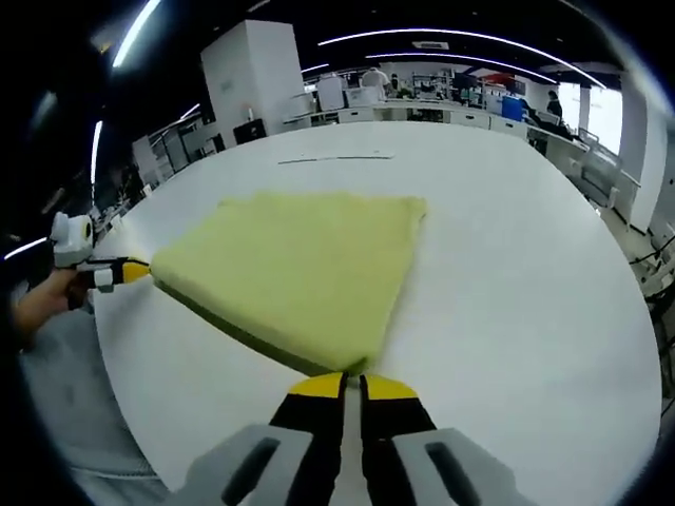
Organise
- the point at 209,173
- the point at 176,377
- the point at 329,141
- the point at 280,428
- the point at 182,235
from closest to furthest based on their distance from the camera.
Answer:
1. the point at 280,428
2. the point at 176,377
3. the point at 182,235
4. the point at 329,141
5. the point at 209,173

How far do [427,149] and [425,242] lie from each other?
37.0 cm

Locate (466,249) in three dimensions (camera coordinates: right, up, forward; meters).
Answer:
(0.113, 0.021, 0.192)

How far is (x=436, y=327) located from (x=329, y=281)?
92 mm

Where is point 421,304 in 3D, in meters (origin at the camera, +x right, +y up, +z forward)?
(0.054, -0.025, 0.159)

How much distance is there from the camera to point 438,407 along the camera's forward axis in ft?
0.341

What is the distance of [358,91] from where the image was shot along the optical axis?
1.720 m

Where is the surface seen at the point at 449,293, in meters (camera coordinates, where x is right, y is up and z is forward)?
(0.079, -0.018, 0.161)

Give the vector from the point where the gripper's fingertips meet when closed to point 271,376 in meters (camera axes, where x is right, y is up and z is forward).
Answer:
(-0.064, -0.017, 0.005)

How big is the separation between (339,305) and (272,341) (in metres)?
0.057

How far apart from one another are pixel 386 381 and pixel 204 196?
1.957ft

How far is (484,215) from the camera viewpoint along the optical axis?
229mm

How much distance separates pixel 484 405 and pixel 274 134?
2983 millimetres

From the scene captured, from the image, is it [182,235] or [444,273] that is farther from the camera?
[182,235]

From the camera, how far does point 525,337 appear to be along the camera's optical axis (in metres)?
0.119

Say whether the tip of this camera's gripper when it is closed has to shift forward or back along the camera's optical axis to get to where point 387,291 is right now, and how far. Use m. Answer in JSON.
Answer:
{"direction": "forward", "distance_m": 0.039}

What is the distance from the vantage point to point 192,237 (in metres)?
0.296

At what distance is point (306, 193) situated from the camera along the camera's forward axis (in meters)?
0.330

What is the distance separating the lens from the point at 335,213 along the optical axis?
26.4 centimetres

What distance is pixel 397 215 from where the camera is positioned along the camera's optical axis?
0.789 ft

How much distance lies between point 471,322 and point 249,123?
2.880 m

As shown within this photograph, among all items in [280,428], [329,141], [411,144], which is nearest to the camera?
[280,428]

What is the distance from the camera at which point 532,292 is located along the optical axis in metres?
0.143

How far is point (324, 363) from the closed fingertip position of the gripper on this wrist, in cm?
2.8

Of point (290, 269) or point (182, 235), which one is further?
point (182, 235)

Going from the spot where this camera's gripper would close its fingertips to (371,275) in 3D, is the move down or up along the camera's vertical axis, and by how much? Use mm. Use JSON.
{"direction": "up", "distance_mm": 51}
